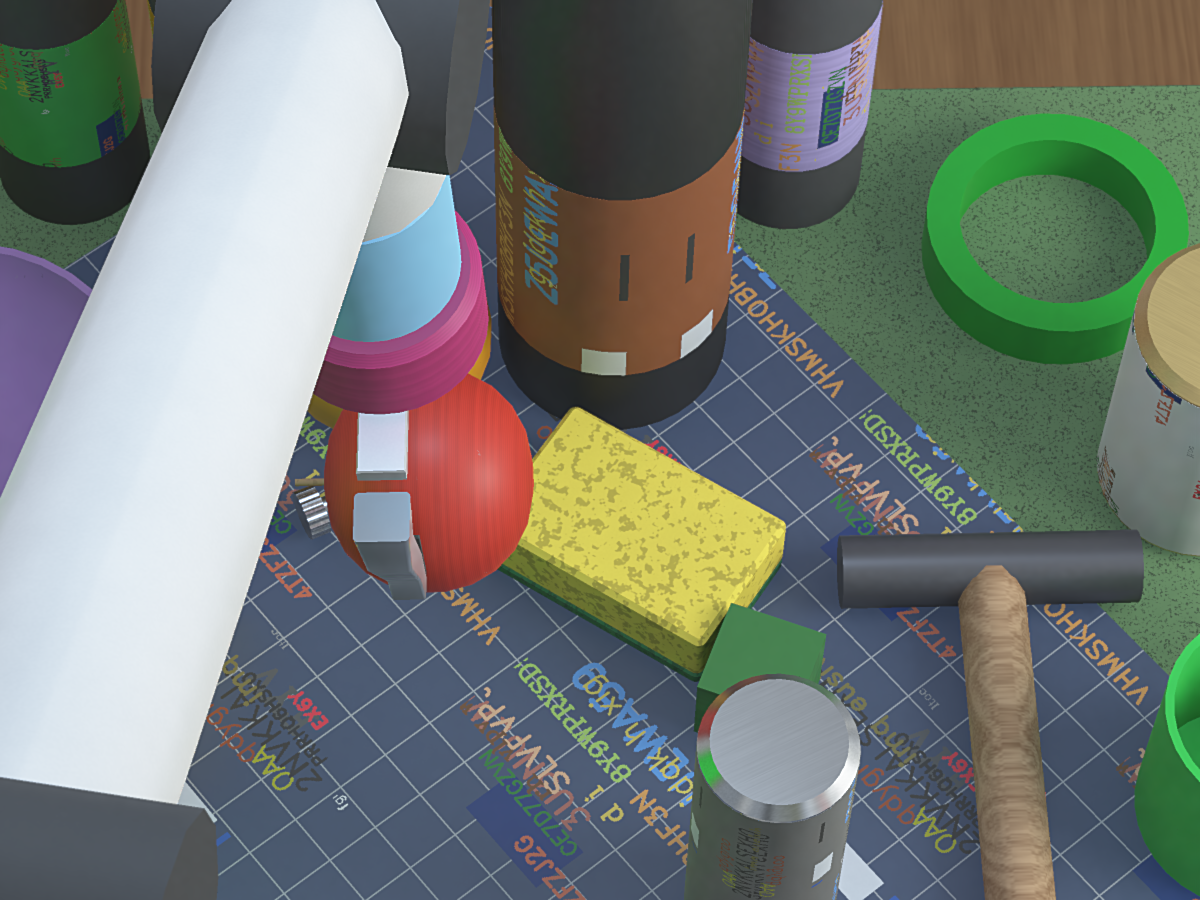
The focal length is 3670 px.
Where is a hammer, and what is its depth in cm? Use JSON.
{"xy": [997, 657], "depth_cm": 132.0}
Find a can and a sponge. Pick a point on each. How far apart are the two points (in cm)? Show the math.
Can: at (771, 792), depth ≈ 117.3 cm
Sponge: at (641, 543), depth ≈ 133.5 cm
Offset across the image ≈ 8.5 cm
Depth offset = 133.5 − 117.3 = 16.2 cm
Straight-line distance = √(offset across the image² + depth offset²) = √(8.5² + 16.2²) = 18.3 cm
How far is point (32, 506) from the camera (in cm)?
74.3
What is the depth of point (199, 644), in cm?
72.8
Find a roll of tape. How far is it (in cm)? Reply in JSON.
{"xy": [1057, 155], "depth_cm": 144.7}
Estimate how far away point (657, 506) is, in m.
1.343
